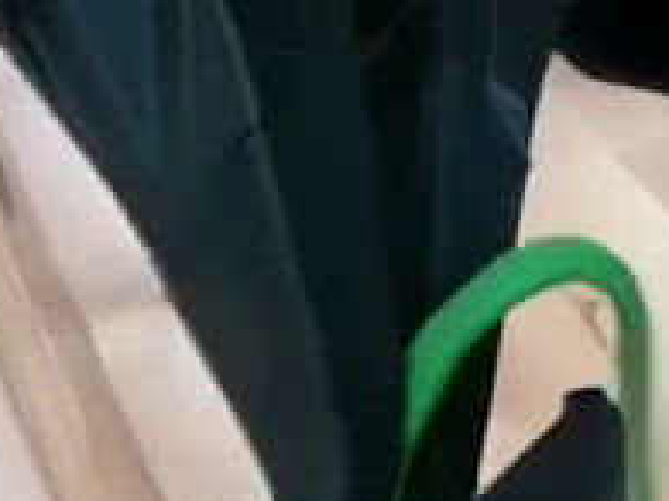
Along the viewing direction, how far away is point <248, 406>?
11 cm
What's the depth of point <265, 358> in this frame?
10 cm
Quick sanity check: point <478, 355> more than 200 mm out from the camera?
No
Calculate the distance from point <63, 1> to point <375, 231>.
4 cm
